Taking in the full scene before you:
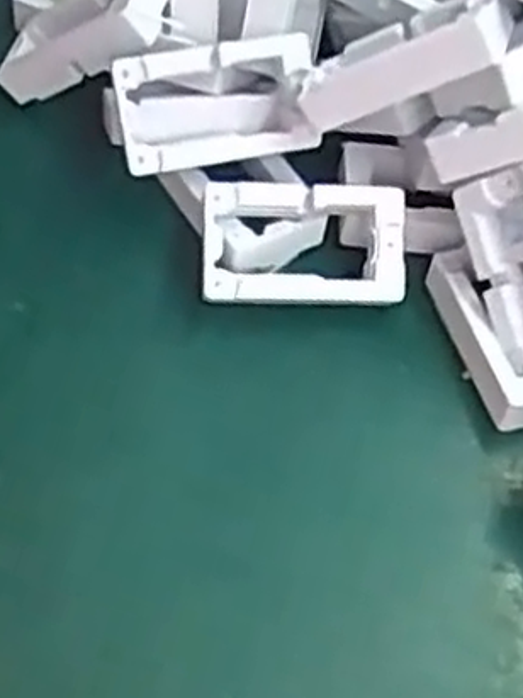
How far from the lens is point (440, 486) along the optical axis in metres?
0.357

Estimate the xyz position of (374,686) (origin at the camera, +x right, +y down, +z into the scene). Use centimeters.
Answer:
(3.2, 9.5, 31.3)

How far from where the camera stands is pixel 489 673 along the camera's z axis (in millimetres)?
318

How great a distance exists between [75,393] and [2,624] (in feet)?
0.270

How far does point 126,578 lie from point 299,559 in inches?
2.04

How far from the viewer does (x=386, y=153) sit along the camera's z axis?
0.425 metres

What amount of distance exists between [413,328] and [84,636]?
15.8cm

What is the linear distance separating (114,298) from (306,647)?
0.458ft

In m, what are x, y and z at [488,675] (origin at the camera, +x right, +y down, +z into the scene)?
(0.065, 0.093, 0.317)

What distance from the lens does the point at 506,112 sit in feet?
1.149

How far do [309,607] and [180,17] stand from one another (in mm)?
212

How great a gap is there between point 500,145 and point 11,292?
0.171m

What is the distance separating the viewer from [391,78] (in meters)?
0.357

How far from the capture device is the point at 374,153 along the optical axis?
42.6 cm

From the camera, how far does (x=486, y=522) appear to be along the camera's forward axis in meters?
0.349

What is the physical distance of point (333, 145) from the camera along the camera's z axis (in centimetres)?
42.1

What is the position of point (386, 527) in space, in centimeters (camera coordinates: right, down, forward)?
(3.9, 5.5, 34.4)

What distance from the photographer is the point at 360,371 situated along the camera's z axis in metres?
0.383
